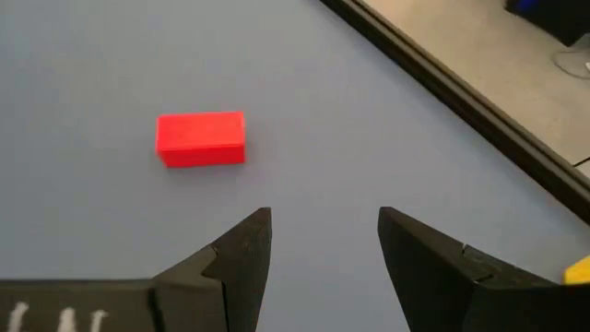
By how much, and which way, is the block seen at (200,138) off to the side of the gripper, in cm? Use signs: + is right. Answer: -7.8
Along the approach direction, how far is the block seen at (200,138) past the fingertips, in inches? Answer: 4.2
